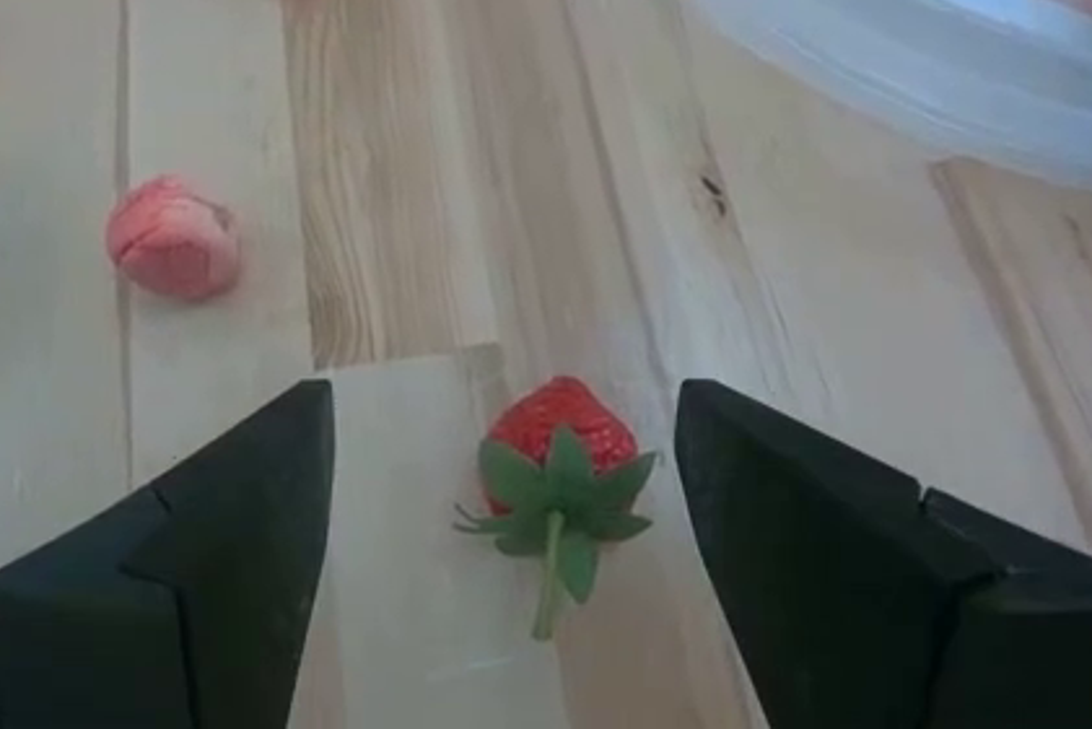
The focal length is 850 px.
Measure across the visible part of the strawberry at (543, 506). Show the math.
Real size: about 3.7 cm
Edge pixels: (500, 550), (625, 426)
Apparent size = sqrt((625 - 500)^2 + (550 - 426)^2) = 176 px
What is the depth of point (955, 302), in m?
0.194
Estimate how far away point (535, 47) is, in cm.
22.7
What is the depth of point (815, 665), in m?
0.075
